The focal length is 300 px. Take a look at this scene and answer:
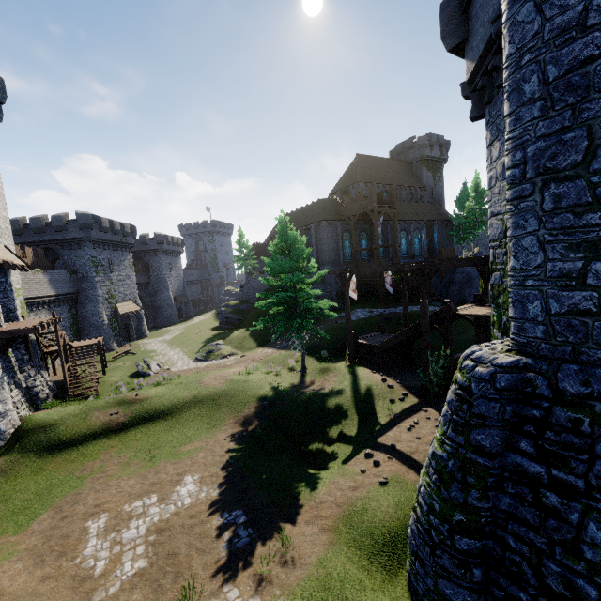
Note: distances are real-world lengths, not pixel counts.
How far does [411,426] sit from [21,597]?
42.6ft

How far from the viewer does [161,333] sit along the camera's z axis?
48000 mm

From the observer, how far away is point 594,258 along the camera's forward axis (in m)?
4.47

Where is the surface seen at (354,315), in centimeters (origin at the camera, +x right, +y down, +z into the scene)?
(557, 150, 3102)

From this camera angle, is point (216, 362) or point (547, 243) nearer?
point (547, 243)

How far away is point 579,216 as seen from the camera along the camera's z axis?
455 cm

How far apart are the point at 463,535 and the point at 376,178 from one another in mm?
47271

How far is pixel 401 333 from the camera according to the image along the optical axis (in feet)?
60.0

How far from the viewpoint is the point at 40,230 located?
116 feet

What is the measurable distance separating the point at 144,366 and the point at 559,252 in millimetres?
29503

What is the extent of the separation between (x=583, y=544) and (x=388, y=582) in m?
4.65

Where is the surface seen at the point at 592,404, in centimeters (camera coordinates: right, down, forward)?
(433, 154, 446)

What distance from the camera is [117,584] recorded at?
780 centimetres

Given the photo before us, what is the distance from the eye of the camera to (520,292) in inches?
213

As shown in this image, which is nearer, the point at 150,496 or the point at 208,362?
the point at 150,496

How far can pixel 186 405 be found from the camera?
717 inches

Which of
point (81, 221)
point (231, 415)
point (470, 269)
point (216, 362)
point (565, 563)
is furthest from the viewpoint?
point (470, 269)

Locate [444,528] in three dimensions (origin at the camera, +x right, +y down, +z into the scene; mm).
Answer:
(2794, 4414, 5824)

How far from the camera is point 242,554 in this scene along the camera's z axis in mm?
8000

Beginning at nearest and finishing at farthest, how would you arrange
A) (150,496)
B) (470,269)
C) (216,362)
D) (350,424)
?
(150,496), (350,424), (216,362), (470,269)

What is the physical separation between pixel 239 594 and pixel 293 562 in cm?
139

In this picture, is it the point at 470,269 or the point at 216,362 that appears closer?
the point at 216,362

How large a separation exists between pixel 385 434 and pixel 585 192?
10993 mm
